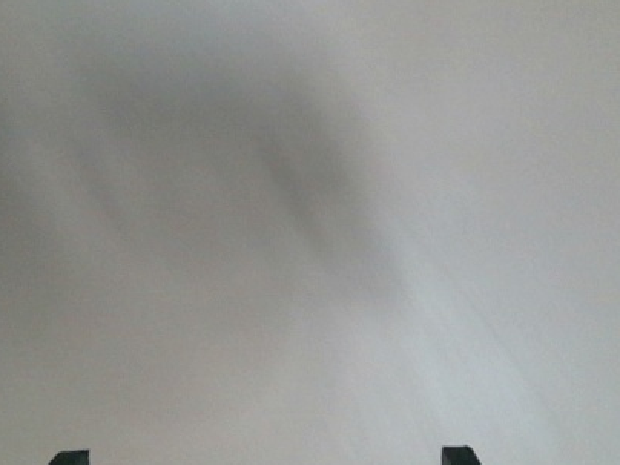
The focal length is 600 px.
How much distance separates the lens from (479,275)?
1.006 feet

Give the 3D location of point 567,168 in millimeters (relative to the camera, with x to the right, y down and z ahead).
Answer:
(130, -33, 302)

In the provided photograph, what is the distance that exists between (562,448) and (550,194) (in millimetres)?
134

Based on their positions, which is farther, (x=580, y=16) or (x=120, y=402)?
(x=120, y=402)

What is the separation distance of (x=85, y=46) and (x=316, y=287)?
17.4 cm

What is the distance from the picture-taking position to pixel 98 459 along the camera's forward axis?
12.61 inches

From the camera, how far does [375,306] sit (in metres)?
0.31

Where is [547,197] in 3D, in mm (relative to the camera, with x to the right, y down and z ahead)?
(121, -18, 303)

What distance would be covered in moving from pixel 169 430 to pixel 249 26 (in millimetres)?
217

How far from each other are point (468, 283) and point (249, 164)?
0.13m

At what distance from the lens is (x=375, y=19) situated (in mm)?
301

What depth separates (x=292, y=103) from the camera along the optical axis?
1.001ft

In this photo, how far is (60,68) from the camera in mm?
309

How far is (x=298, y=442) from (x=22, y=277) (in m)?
0.17

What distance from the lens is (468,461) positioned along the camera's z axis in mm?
136

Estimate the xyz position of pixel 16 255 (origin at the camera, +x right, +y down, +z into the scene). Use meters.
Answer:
(-0.157, 0.012, 0.315)

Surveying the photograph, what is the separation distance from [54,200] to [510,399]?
0.860ft

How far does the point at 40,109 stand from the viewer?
0.31 m

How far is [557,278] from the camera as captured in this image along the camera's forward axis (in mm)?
305
